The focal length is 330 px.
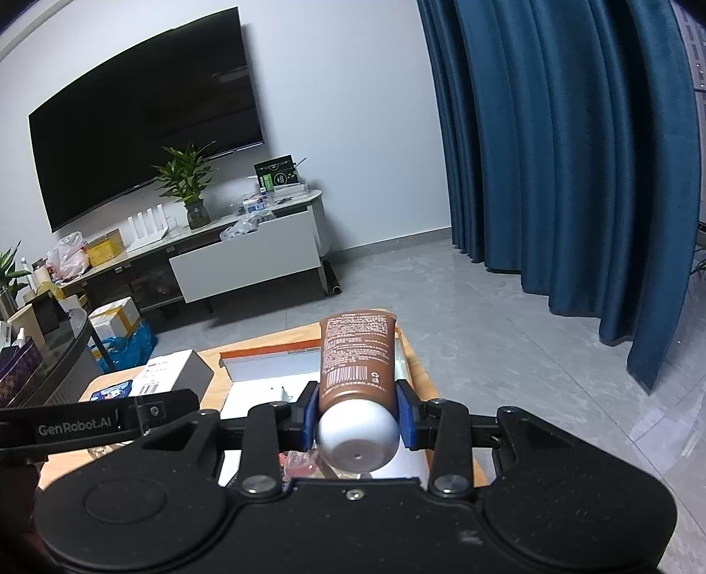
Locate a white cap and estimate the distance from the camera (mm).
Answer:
[357, 436], 105 mm

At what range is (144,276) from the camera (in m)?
1.32

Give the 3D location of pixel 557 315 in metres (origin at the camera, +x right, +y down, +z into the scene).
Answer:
(0.729, 0.017, 1.027)

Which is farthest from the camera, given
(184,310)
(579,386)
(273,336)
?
(184,310)

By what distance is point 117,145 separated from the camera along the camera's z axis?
1.21 metres

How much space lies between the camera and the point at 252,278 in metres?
1.29

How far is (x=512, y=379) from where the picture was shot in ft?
2.73

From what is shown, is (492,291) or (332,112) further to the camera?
(332,112)

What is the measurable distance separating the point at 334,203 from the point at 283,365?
4.667 ft

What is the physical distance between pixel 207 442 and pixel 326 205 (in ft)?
5.59

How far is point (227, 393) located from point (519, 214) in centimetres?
127.9

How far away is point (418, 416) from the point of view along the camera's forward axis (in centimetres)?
10.3

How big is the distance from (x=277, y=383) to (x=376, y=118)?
1515 mm

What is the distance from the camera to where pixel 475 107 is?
110.3 cm

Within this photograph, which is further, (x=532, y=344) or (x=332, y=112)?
(x=332, y=112)

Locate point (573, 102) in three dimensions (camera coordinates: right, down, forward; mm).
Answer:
(636, -609, 653)

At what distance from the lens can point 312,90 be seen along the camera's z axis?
135.1 cm

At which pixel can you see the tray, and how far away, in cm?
(265, 349), 39.2 cm

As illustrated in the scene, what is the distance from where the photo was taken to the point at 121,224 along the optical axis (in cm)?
142.9
